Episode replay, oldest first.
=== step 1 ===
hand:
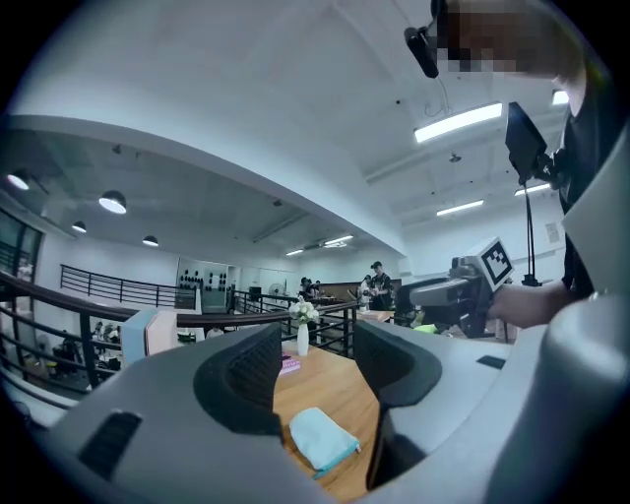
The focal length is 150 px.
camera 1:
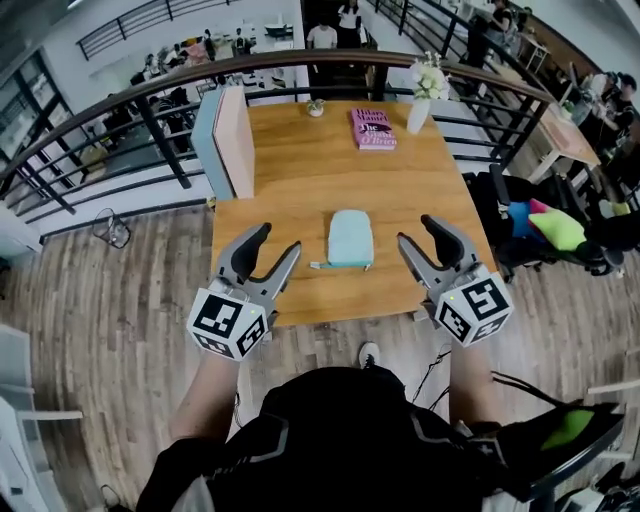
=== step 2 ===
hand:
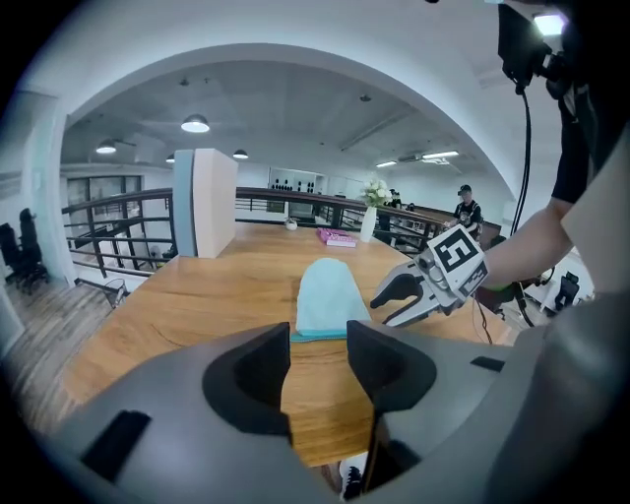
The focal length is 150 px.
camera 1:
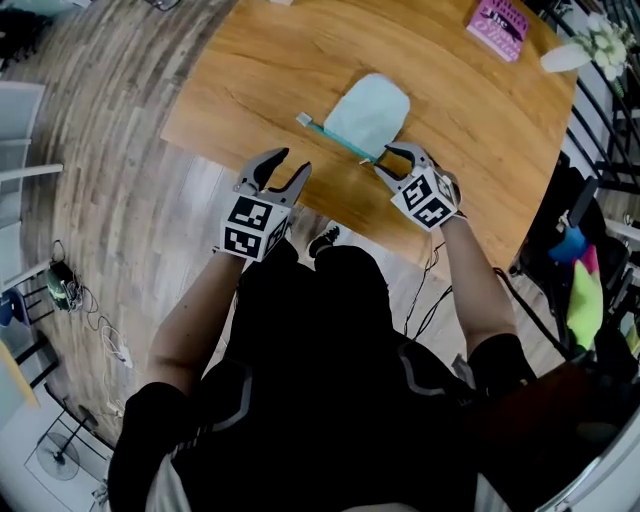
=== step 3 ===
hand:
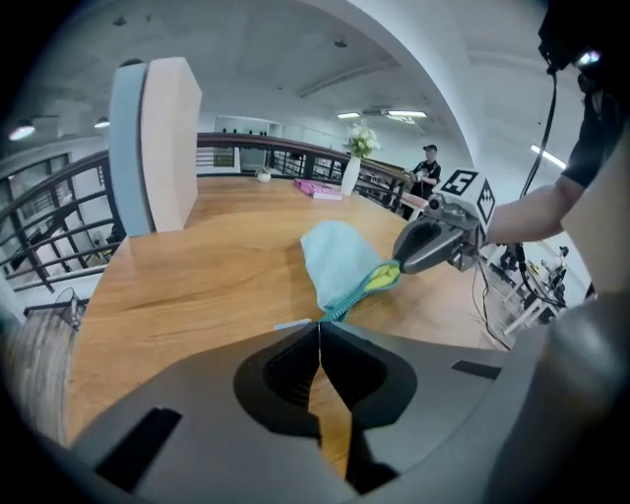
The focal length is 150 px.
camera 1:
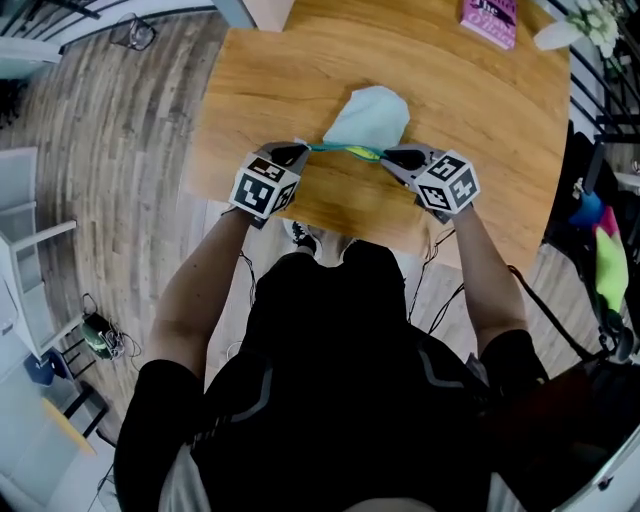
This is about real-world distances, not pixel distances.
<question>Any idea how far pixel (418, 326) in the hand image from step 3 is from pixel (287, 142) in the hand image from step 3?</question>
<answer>1.02 m</answer>
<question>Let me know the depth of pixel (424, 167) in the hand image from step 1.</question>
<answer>2.50 m</answer>
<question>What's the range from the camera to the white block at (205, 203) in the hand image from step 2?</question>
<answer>0.35 m</answer>
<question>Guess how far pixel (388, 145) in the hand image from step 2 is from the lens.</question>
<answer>4.02 m</answer>
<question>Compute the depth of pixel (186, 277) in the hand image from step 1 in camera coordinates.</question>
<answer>4.72 m</answer>
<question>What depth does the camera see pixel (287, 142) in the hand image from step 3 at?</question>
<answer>0.77 m</answer>
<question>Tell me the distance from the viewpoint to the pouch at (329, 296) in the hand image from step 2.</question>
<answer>0.29 m</answer>
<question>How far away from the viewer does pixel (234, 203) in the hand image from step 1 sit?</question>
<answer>3.62 m</answer>
